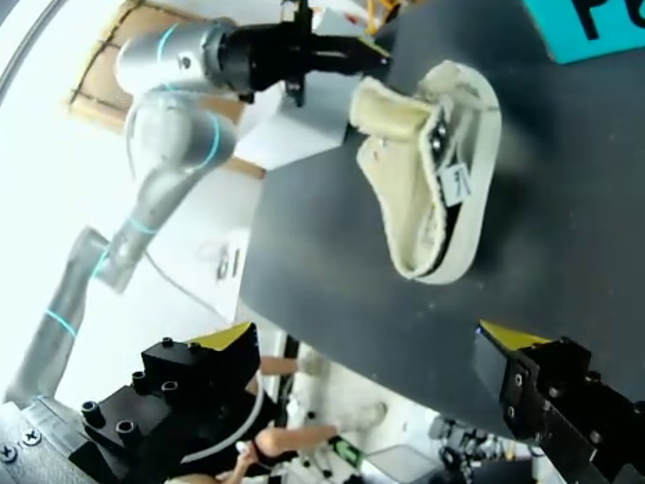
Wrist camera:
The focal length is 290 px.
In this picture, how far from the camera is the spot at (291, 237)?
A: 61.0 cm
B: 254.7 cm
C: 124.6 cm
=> A
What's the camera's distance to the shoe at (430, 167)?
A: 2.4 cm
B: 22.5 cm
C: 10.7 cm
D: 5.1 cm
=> B
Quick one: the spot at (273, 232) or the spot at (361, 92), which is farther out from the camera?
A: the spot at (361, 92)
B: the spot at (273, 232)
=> B
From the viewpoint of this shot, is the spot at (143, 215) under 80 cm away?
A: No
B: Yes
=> B
